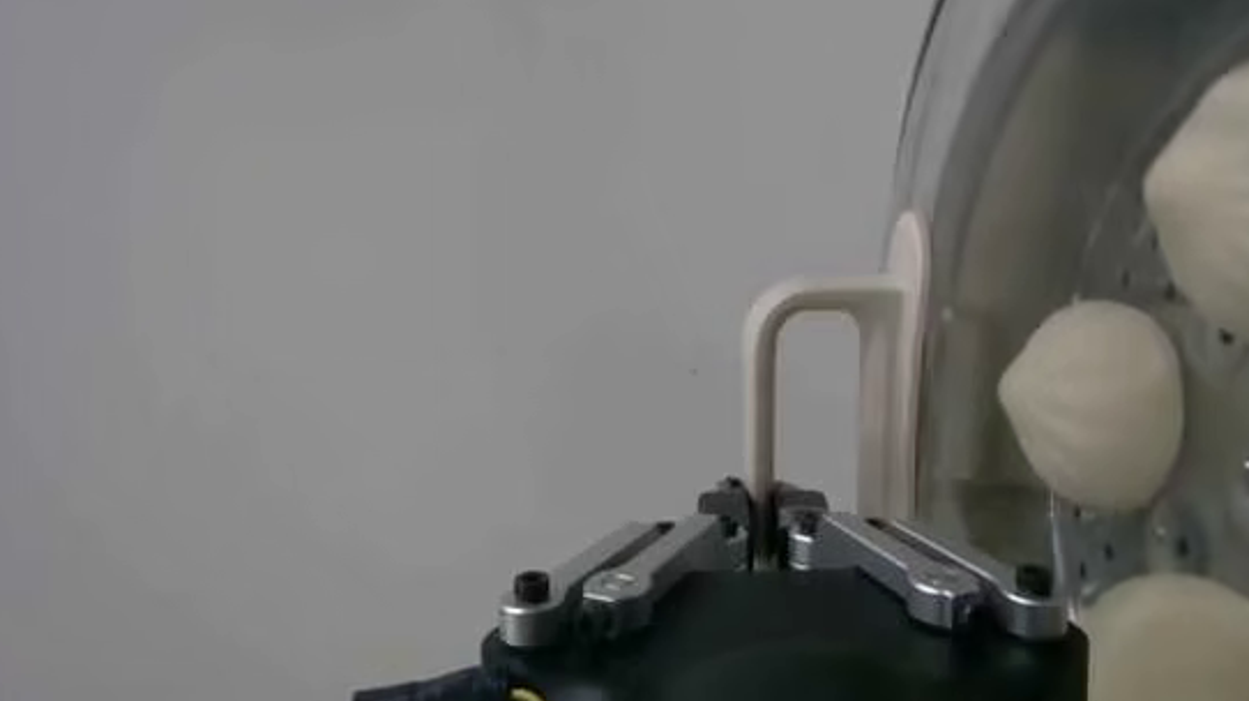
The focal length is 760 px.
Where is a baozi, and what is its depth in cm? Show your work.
Position in the image: (1093, 379)
Edges: (1059, 312), (1144, 504)
Apparent size = √((1144 − 1059)² + (504 − 312)²) = 210 px
Actual size ≈ 7.4 cm
Distance = focal length × actual size ÷ apparent size = 760 × 7.4 ÷ 210 = 26.8 cm
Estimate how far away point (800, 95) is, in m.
0.525
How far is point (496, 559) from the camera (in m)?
0.582
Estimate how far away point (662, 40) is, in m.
0.520
